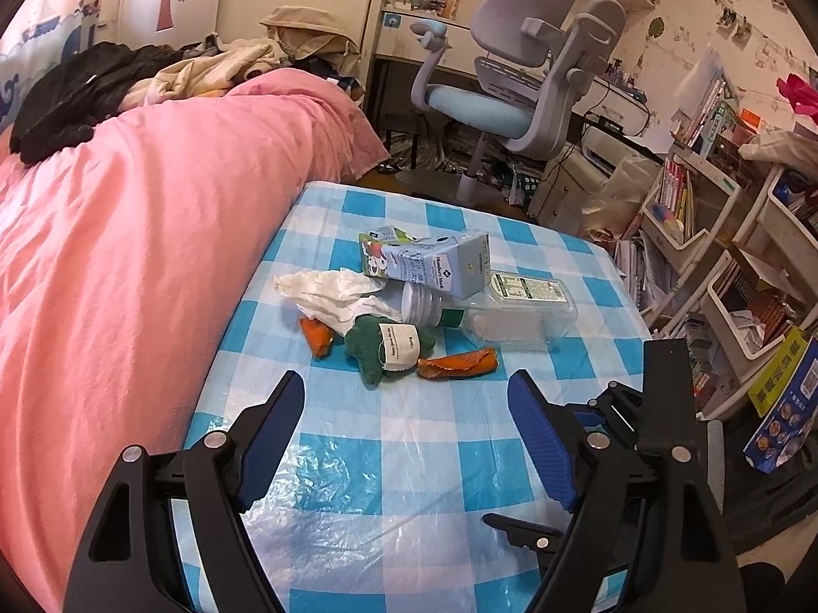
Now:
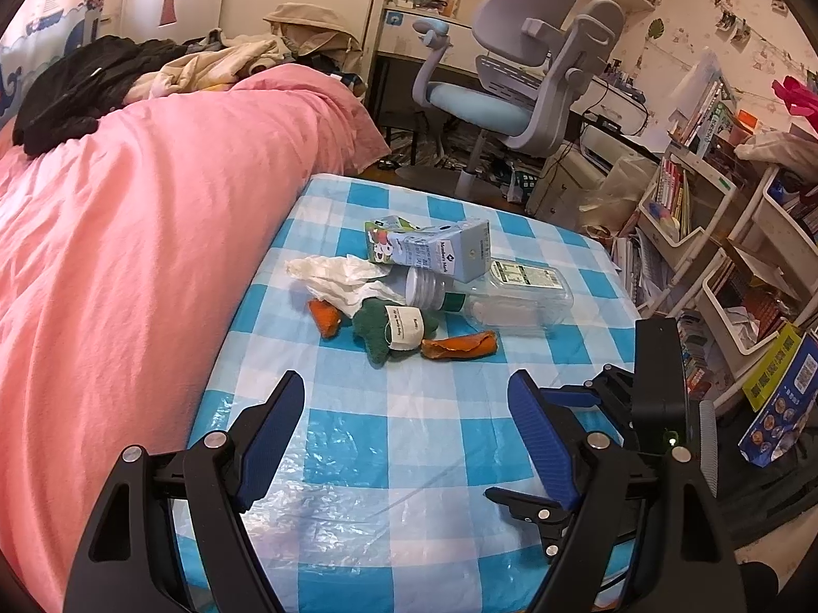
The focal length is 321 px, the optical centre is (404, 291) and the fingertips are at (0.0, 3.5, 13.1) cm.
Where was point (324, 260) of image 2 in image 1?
[316, 275]
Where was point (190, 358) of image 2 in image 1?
[178, 379]
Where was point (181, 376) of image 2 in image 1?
[170, 398]
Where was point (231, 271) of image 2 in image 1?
[220, 287]
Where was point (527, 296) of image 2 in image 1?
[529, 310]
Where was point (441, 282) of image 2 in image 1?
[438, 297]
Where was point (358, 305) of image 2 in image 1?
[351, 322]
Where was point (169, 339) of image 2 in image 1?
[157, 360]
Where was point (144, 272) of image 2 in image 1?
[131, 290]
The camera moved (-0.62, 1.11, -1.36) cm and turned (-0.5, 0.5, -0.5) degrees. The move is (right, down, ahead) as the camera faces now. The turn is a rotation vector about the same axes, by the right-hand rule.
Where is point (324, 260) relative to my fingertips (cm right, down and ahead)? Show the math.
In image 1: (316, 275)
Lens distortion: small
Corrected for the turn = (316, 275) rotated by (0.5, -0.5, 0.5) degrees = (313, 271)
Shift in x = 313 - 324 = -11 px
Pixels from centre = 313 - 404 = -91 px
Depth = (focal length * move right - pixels from centre * move ahead) / shift = (321 * (-0.62) - (-91) * (-1.36)) / (-11) = (-199.02 - 123.76) / (-11) = -322.78 / (-11) = 29.3 cm
Right of the camera ~ -7.5 cm
Down from the camera ~ -2.9 cm
Offset = (right, down, depth) - fingertips = (-7.5, -2.9, 29.3) - (0.0, 3.5, 13.1) = (-7.5, -6.4, 16.2) cm
Is that point where the fingertips would close? no
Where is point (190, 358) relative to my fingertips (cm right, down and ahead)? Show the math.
In image 1: (178, 379)
Lens distortion: too large to triangulate
Depth ~ 18.9 cm
Right of the camera ~ -15.3 cm
Down from the camera ~ 4.7 cm
Offset = (right, down, depth) - fingertips = (-15.3, 4.7, 18.9) - (0.0, 3.5, 13.1) = (-15.3, 1.2, 5.8) cm
Is that point where the fingertips would close? no
